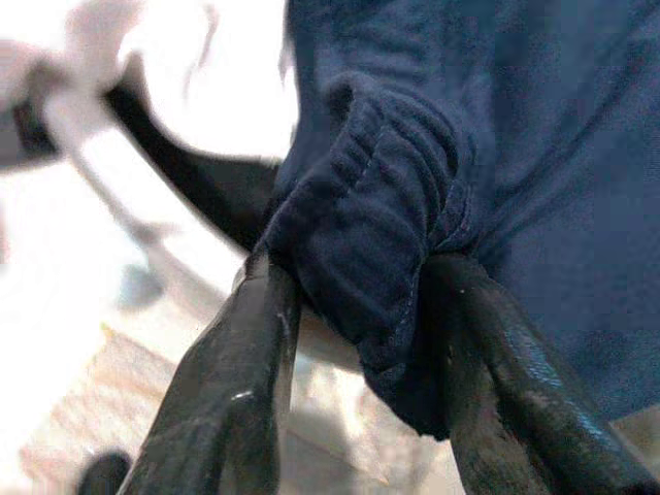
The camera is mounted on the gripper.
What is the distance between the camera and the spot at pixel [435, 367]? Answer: I'd say 82 mm.
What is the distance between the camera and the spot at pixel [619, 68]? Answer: I'd say 104 mm.
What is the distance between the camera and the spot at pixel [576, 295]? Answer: I'd say 96 mm.
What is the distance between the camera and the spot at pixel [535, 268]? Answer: I'd say 98 mm.
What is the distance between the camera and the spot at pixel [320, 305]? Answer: I'd say 77 mm.
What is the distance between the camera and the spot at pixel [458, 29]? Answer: I'd say 109 mm.
